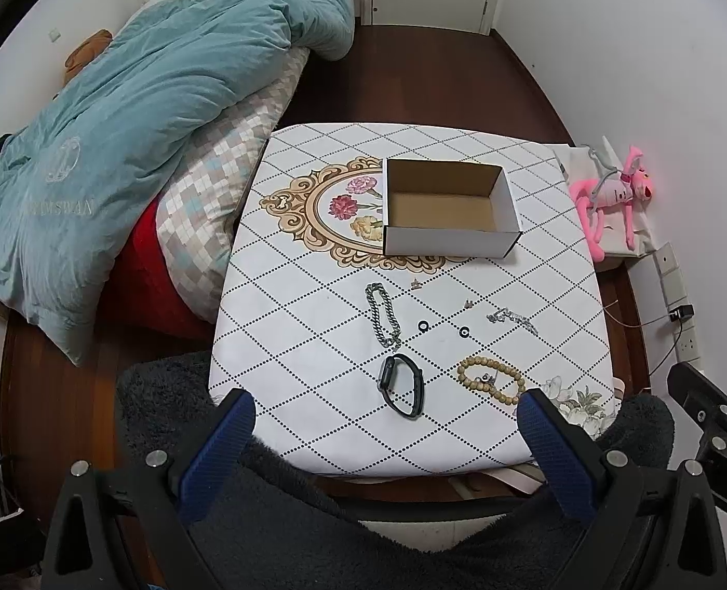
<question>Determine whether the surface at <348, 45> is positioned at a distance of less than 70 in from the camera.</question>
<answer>Yep.</answer>
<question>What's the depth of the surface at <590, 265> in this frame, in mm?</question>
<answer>424 mm.</answer>
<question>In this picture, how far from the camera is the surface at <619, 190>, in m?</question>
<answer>0.692 m.</answer>
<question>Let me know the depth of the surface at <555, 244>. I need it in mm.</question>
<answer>441 mm.</answer>
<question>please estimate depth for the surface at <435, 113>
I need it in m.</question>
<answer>1.221 m.</answer>
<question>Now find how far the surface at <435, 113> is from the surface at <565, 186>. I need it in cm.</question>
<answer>94.7 cm.</answer>
